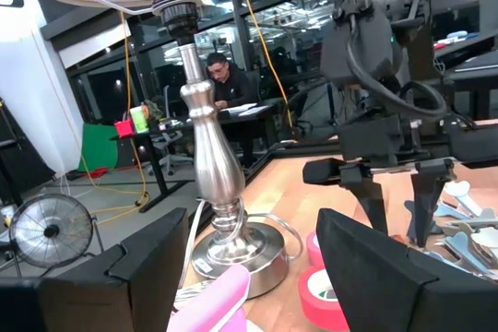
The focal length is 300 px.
In the gripper frame, how far must I translate up or down so I'm aligned with the red roll near x=323, y=312? Relative to where the jaws point in the wrist view, the red roll near x=323, y=312 is 15.7 centimetres down.
Determine whether the red roll near x=323, y=312 is positioned to the right of the gripper in the frame. Write 1 for yes and 0 for no. 1
How far in front of the tool tip does the red roll near x=323, y=312 sit along the gripper's axis, ignoring sideways offset? The along-axis distance from the fingertips to the red roll near x=323, y=312 works out to 11.2 centimetres.
